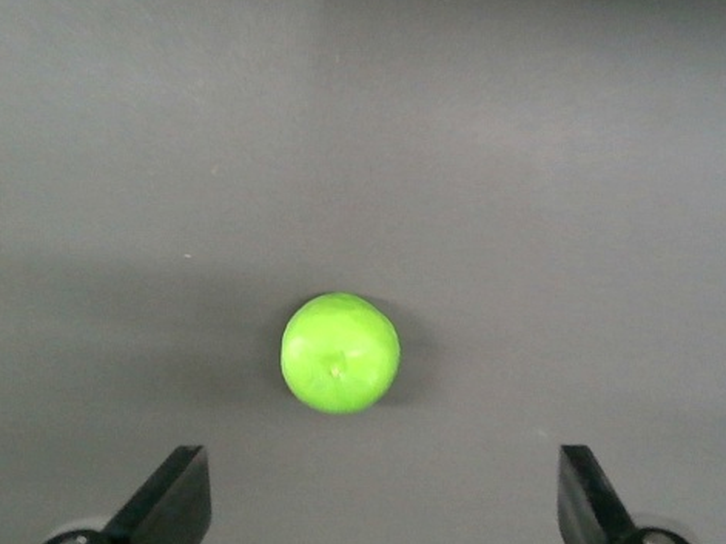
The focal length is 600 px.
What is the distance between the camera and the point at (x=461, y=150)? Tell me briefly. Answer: The camera sees the point at (x=461, y=150) at a depth of 408 mm.
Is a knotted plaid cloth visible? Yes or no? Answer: No.
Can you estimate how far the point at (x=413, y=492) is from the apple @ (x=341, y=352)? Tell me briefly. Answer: The Euclidean distance from the apple @ (x=341, y=352) to the point at (x=413, y=492) measures 160 mm.
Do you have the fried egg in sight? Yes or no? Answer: No.
